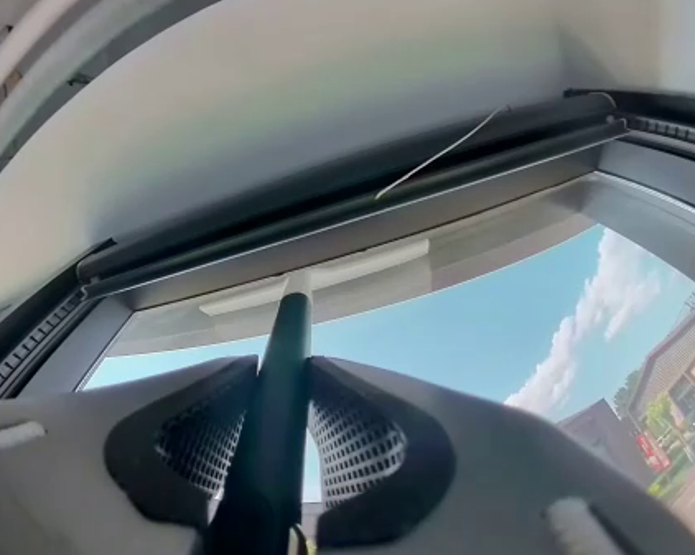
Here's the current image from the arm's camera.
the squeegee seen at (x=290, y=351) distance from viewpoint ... 4.5 inches
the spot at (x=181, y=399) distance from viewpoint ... 2.4 inches
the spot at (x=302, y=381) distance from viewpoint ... 4.2 inches
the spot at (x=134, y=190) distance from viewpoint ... 10.6 inches
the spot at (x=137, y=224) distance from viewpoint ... 11.9 inches
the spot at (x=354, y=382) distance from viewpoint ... 3.5 inches
